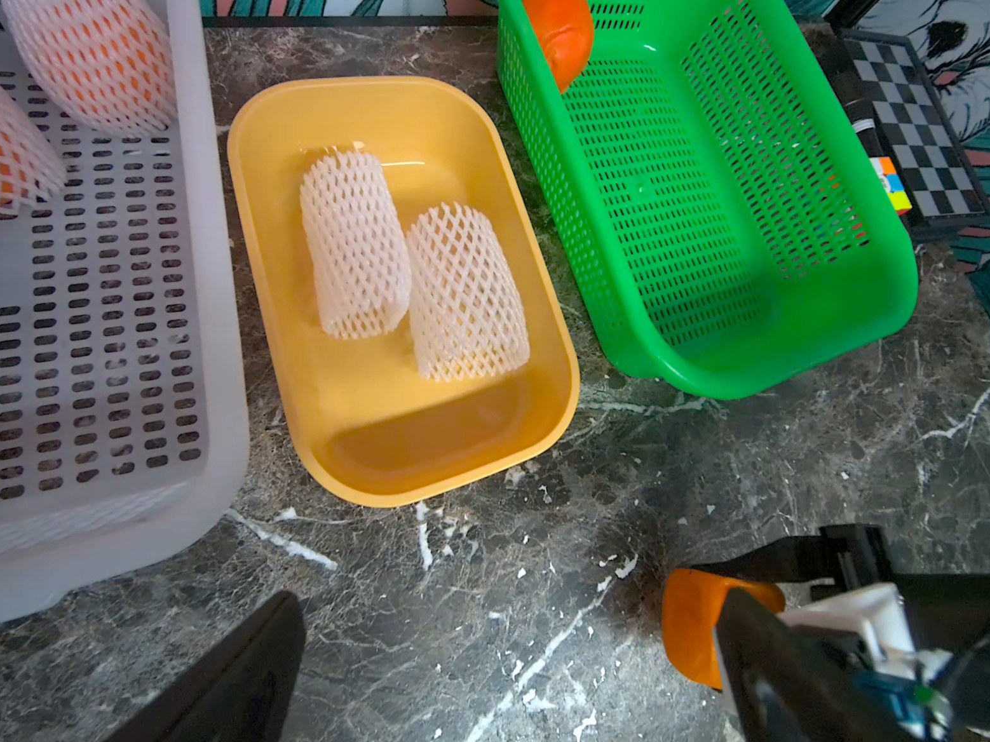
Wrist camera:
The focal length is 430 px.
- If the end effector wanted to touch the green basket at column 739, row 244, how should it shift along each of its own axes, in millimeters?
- 226 mm right, 2 mm up and 358 mm forward in the gripper frame.
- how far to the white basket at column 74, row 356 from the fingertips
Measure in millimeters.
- It measures 300 mm.
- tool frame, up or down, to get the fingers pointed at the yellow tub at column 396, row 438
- For pointing at the yellow tub at column 396, row 438, the required vertical shift in the gripper's frame is down.
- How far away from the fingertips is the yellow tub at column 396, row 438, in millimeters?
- It's 200 mm.
